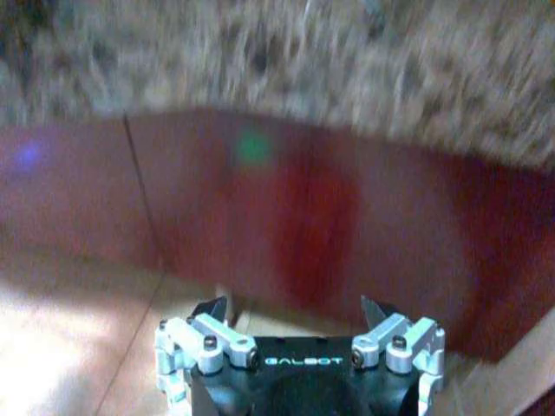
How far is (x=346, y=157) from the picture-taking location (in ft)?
1.386

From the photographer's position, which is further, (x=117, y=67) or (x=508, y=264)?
(x=508, y=264)

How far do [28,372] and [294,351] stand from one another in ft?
2.829

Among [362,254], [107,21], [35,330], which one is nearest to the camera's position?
[107,21]

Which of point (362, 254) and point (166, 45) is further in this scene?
point (362, 254)

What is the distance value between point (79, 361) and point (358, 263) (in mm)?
710

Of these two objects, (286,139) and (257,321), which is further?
(257,321)

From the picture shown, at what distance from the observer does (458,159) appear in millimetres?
391

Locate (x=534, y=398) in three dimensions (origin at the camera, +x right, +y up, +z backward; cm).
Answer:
(46.2, -24.9, -50.6)

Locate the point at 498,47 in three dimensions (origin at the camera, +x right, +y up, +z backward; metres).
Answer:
(0.224, 0.128, -0.285)

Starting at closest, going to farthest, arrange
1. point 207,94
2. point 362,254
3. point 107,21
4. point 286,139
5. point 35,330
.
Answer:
point 107,21
point 207,94
point 286,139
point 362,254
point 35,330

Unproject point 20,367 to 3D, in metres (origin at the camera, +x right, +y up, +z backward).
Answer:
(-0.635, -0.281, -0.692)

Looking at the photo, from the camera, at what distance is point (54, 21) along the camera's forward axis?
0.945ft

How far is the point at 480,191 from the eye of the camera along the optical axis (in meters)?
0.408

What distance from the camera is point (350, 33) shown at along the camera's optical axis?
306 mm

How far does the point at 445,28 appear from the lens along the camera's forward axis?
11.29 inches

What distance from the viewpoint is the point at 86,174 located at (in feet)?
1.768

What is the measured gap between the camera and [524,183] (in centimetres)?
38.9

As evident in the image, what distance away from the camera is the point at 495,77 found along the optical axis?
298 mm

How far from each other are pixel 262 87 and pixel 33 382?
775 mm

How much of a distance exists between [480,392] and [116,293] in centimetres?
96.6

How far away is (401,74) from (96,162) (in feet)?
1.697

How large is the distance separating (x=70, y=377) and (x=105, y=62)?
2.105 ft
